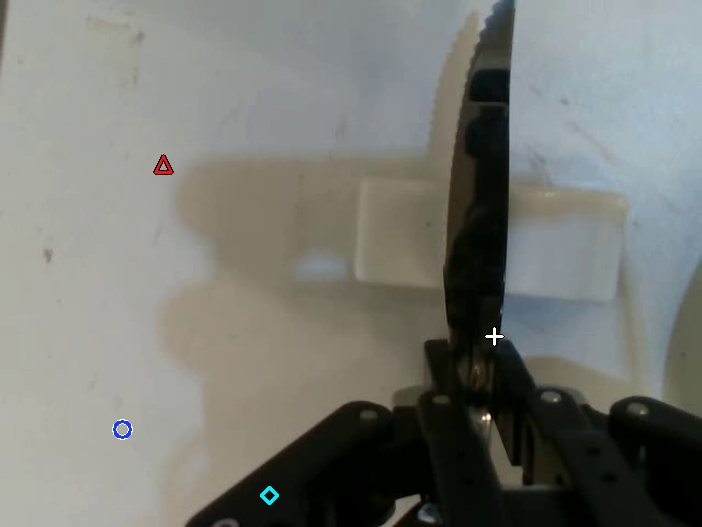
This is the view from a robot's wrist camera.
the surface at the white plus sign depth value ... 162 millimeters
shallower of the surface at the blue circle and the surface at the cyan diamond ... The surface at the cyan diamond
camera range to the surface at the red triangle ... 215 millimeters
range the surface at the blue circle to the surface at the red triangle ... 93 millimeters
